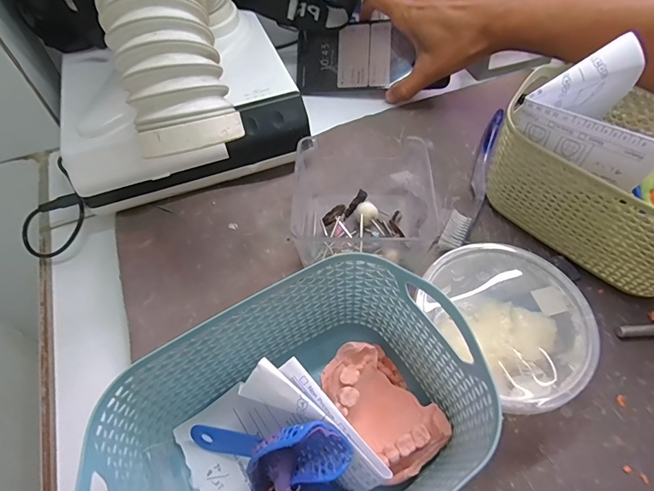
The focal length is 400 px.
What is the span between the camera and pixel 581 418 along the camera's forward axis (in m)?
0.24

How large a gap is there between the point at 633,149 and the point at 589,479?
189mm

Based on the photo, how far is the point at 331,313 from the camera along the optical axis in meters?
0.26

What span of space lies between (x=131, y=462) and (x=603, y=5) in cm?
40.4

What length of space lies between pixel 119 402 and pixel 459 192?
296 mm

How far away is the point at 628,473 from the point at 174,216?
1.162ft

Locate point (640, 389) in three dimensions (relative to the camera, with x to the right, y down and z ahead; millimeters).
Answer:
(200, 92, 251)

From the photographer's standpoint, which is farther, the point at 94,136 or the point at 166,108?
the point at 94,136

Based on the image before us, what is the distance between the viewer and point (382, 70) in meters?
0.42

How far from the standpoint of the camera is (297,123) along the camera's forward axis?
1.088 ft

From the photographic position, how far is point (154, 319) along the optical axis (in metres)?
0.29

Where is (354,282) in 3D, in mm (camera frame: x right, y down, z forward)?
(16, 22, 237)

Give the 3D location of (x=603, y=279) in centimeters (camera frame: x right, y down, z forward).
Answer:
(20.2, 2.5, 28.9)

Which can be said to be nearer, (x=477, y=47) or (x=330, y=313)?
(x=330, y=313)

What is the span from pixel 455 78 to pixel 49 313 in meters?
0.45

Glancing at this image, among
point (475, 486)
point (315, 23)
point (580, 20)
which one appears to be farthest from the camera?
point (315, 23)

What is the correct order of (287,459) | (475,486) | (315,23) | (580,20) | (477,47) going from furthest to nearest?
(315,23) → (477,47) → (580,20) → (475,486) → (287,459)

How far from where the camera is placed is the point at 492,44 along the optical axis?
333 millimetres

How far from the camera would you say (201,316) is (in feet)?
0.95

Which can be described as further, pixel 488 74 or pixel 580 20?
pixel 488 74

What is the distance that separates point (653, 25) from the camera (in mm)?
252

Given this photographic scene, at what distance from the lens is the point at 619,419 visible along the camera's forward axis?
242mm

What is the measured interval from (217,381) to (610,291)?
0.28 meters
